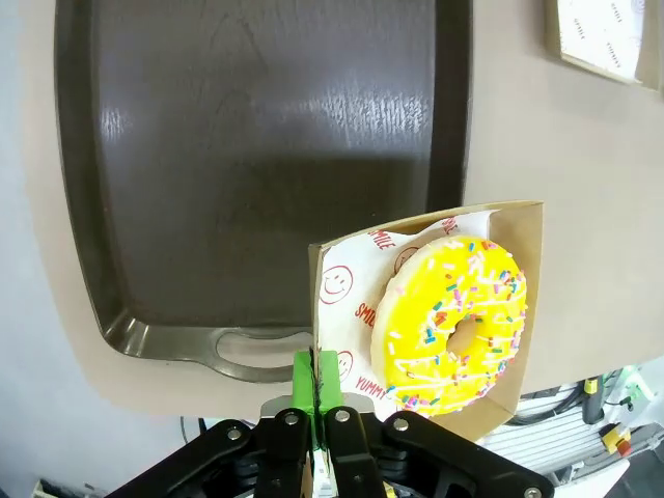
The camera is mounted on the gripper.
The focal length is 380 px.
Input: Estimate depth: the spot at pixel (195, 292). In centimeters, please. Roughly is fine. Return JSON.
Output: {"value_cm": 29}
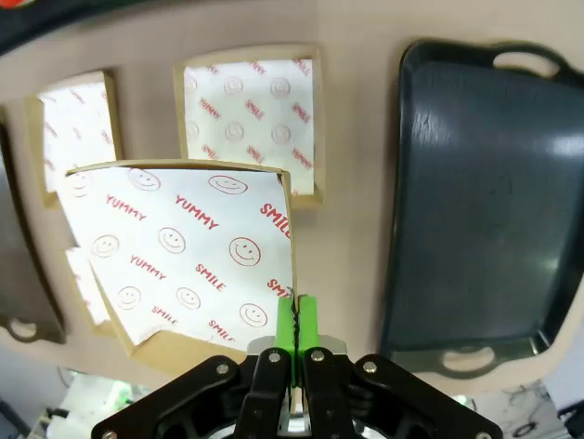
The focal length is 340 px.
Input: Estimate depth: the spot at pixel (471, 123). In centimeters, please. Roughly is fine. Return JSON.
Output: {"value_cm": 29}
